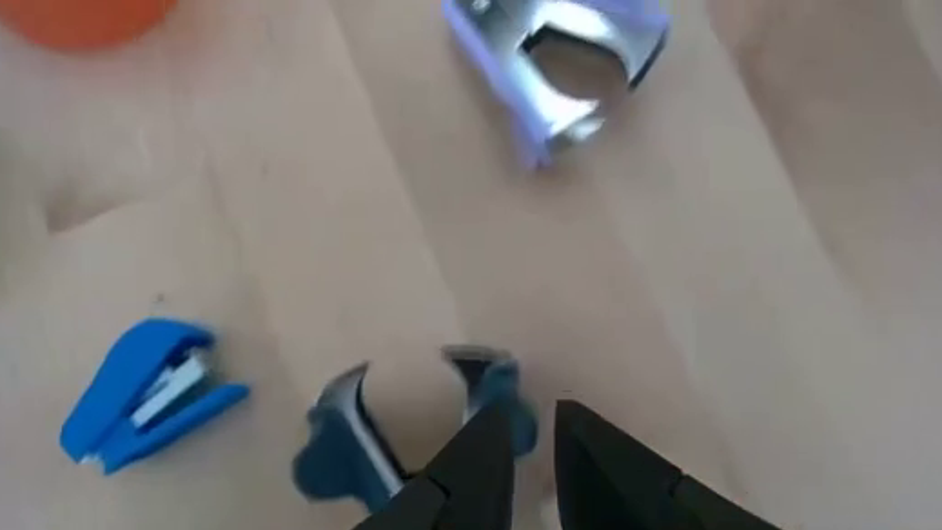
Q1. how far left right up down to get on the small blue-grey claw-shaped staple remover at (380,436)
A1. Getting the TCP in line with the small blue-grey claw-shaped staple remover at (380,436) takes 3.6 centimetres left and 2.3 centimetres down.

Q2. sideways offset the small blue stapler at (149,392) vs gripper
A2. Laterally, the small blue stapler at (149,392) lies away from the gripper tips by 9.0 centimetres left.

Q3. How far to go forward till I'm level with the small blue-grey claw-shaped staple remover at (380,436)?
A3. For the fingertips to be even with the small blue-grey claw-shaped staple remover at (380,436), the arm must advance 3.4 centimetres.

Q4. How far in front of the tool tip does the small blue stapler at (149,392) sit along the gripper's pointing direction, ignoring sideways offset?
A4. Projected onto the approach axis, the distance from the fingertips to the small blue stapler at (149,392) comes to 3.0 centimetres.

